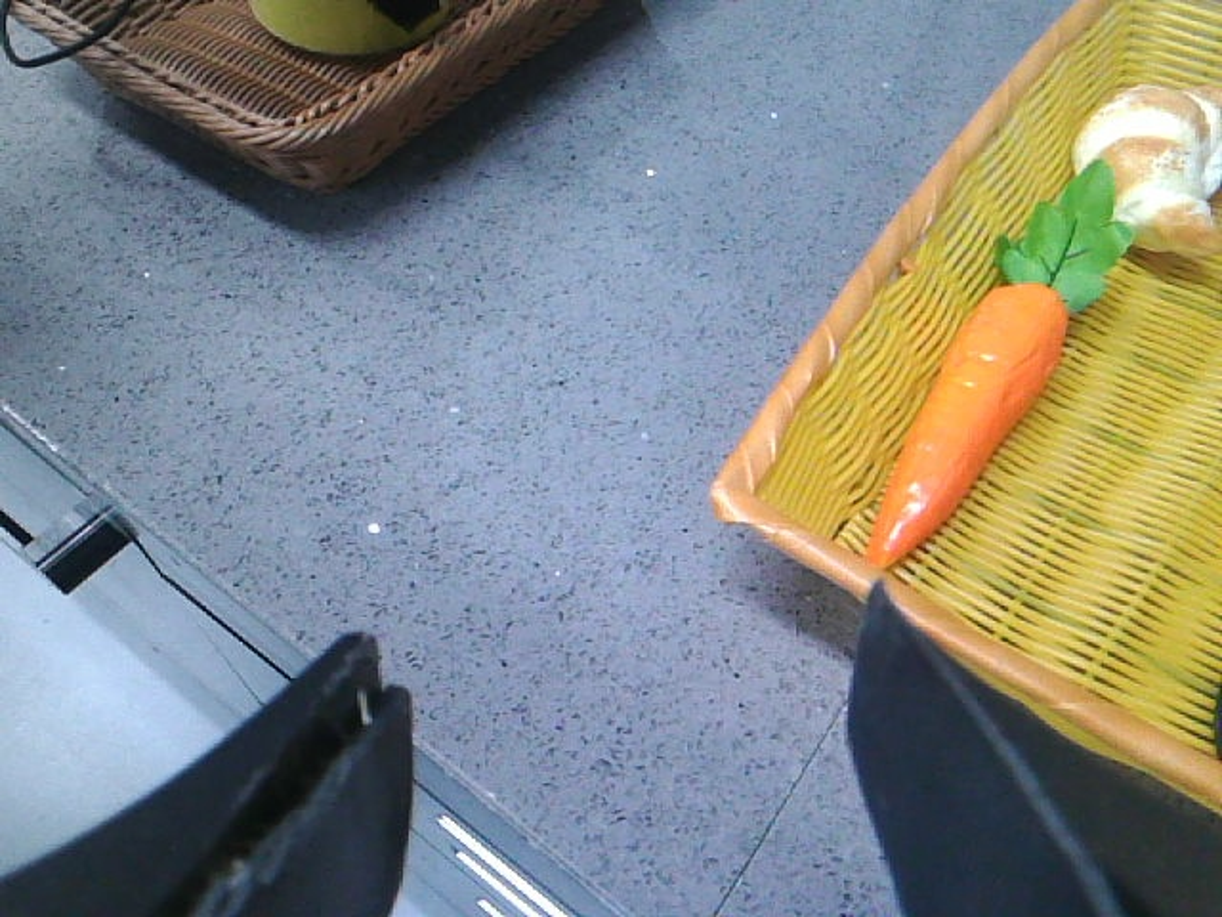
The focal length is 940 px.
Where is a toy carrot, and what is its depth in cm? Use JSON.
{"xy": [1003, 354], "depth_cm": 35.9}
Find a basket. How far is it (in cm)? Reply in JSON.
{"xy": [1072, 583], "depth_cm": 34.1}
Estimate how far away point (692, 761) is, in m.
0.308
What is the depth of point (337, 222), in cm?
45.9
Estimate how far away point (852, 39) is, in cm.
56.1
